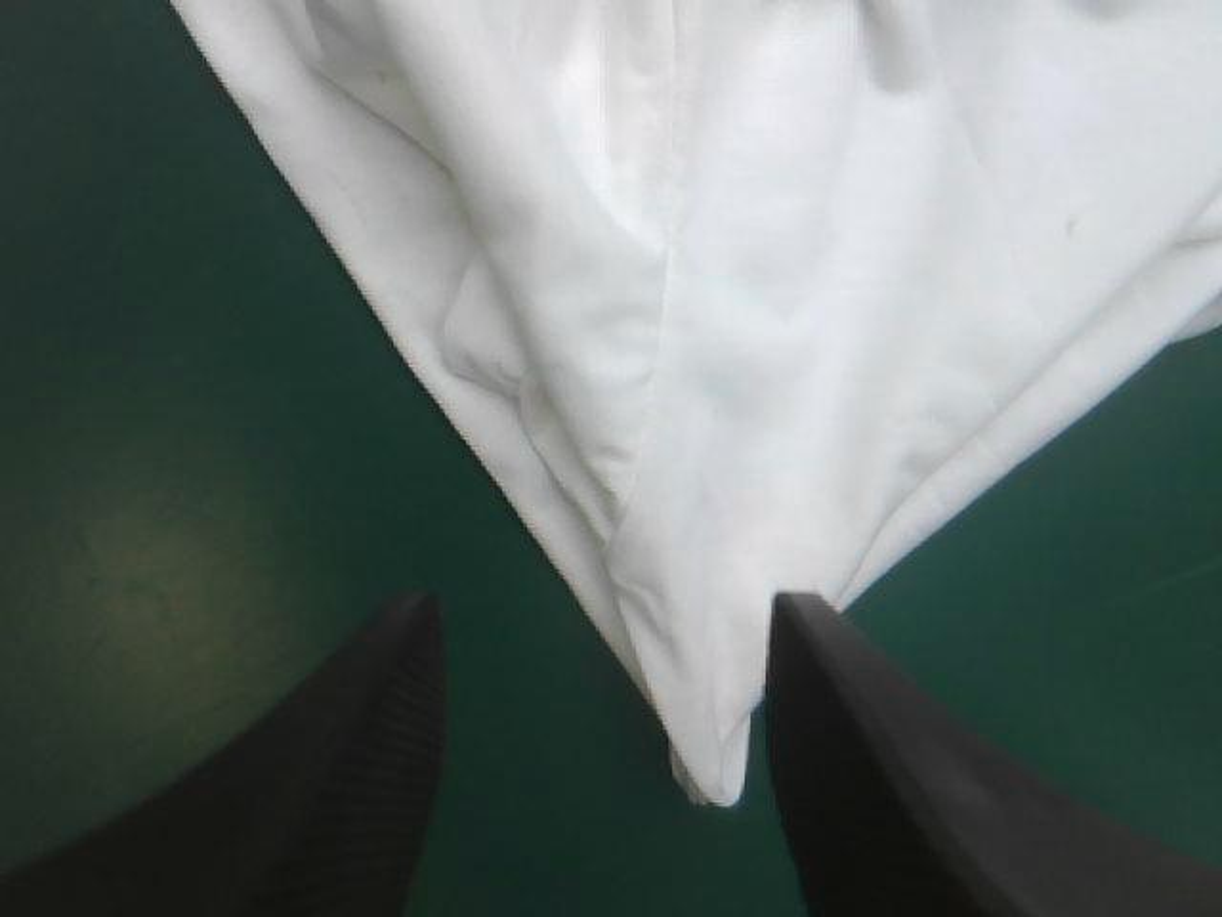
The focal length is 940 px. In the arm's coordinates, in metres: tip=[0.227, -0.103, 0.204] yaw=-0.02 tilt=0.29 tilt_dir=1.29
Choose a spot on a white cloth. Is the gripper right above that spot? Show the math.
White cloth: pixel (764, 289)
Going straight down, the gripper lands at: (571, 495)
Error right in the picture ≈ 0.053 m
Error up in the picture ≈ 0.052 m
Picture right, in the arm's axes = (cos(yaw), sin(yaw)) = (cos(-0.02), sin(-0.02)) = (1.000, -0.020)
Picture up, in the arm's axes = (-sin(yaw), cos(yaw)) = (0.020, 1.000)
Move = error right * picture right + error up * picture up = 0.053 * (1.000, -0.020) + 0.052 * (0.020, 1.000) = (0.054, 0.051) m
Target = tip + move = (0.227, -0.103) + (0.054, 0.051) = (0.281, -0.052) m
Distance to move = sqrt(0.054^2 + 0.051^2) = 0.074 m
Lined up (within 0.02 m)? 0.074 >= 0.02, so no
